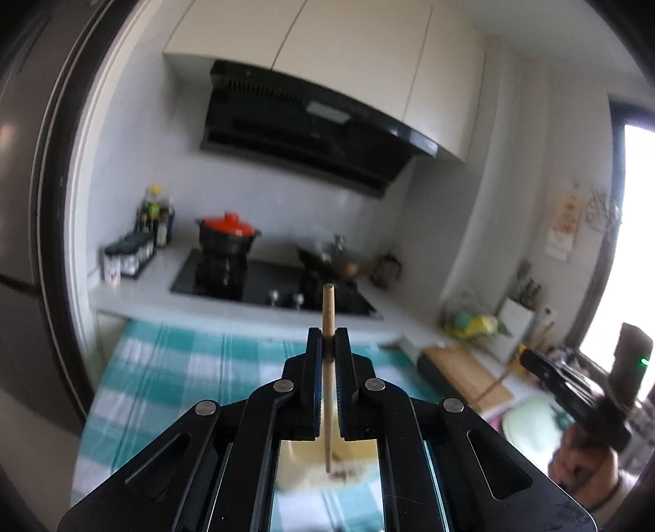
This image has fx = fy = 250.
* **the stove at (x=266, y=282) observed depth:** 939 millimeters
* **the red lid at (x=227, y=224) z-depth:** 809 millimeters
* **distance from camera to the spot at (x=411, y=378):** 702 millimeters
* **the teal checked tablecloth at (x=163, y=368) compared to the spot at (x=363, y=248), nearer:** the teal checked tablecloth at (x=163, y=368)
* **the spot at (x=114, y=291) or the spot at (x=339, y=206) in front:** the spot at (x=114, y=291)
